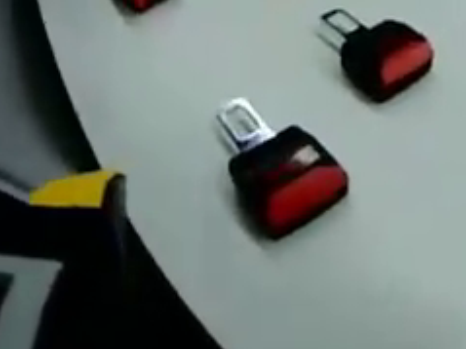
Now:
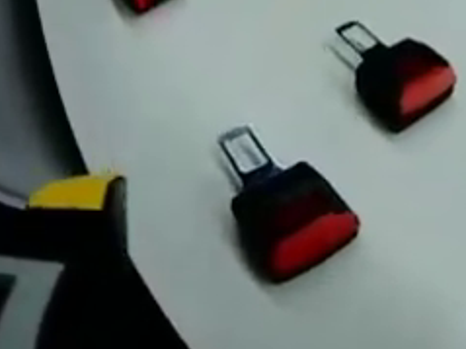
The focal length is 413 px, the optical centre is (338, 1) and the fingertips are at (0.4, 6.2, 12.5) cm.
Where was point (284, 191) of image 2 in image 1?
[276, 152]
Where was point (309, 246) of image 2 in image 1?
[301, 200]
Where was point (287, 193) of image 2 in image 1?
[279, 154]
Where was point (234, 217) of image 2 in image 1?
[231, 179]
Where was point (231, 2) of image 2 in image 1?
[224, 1]
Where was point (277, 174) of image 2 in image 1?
[270, 137]
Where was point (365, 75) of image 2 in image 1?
[349, 54]
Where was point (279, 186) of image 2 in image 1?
[272, 147]
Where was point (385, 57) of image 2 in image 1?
[367, 38]
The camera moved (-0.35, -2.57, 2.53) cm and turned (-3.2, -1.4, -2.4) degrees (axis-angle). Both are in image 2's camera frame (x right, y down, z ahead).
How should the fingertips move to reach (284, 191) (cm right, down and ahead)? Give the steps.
In image 1: (276, 152)
Lens distortion: too large to triangulate
Depth by eye ≈ 18.0 cm
Right of the camera ≈ -2.6 cm
Down from the camera ≈ 9.0 cm
Offset = (right, down, depth) - fingertips = (-2.6, 9.0, 18.0) - (0.4, 6.2, 12.5) = (-3.0, 2.8, 5.5) cm
If I closed now, would that point be between the fingertips? no
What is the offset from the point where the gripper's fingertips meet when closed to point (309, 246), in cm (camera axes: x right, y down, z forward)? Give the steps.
In image 1: (301, 200)
Lens distortion: too large to triangulate
Depth by eye ≈ 16.5 cm
Right of the camera ≈ -1.3 cm
Down from the camera ≈ 11.2 cm
Offset = (right, down, depth) - fingertips = (-1.3, 11.2, 16.5) - (0.4, 6.2, 12.5) = (-1.7, 5.0, 4.0) cm
If I closed now, would that point be between the fingertips? no
